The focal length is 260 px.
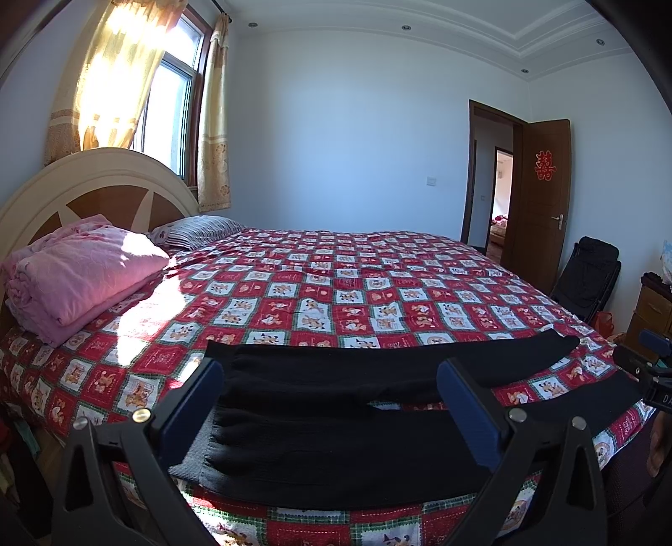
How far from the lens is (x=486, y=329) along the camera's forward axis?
568 millimetres

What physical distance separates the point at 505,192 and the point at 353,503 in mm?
5158

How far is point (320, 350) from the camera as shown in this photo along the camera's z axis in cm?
46.9

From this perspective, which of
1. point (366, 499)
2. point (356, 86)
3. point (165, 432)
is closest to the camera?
point (165, 432)

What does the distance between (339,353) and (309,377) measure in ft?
0.28

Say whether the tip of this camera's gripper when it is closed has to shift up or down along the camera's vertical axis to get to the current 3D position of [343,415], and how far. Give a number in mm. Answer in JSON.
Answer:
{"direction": "down", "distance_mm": 141}

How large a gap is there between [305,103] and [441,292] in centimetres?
228.4

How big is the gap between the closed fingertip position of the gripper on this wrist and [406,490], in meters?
0.24

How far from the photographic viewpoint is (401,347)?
489 mm

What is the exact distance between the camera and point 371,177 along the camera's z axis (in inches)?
91.53

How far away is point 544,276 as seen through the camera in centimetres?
199.2

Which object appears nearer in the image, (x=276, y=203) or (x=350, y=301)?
(x=350, y=301)

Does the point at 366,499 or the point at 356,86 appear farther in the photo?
the point at 356,86

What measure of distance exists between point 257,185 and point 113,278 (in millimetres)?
2055

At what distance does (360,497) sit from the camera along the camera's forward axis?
217 mm

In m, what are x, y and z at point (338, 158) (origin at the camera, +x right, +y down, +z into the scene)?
(0.101, -1.232, 2.257)

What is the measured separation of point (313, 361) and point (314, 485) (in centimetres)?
22.8

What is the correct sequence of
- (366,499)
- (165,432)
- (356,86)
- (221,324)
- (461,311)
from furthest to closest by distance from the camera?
(356,86) > (461,311) > (221,324) > (366,499) > (165,432)

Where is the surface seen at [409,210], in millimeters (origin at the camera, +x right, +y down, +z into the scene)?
(821, -775, 2437)

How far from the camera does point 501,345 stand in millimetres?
488

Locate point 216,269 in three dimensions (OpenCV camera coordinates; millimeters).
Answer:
(-404, -65, 873)

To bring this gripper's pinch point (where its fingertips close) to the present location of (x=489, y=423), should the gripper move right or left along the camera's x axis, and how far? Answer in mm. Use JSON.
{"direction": "right", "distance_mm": 53}

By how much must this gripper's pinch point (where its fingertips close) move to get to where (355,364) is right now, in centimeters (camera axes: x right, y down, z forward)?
(4.7, 10.1, 30.4)

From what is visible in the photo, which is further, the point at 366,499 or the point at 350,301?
the point at 350,301

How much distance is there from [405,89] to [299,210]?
170.3 cm

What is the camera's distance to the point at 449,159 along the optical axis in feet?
7.28

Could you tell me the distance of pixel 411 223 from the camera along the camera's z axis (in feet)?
8.15
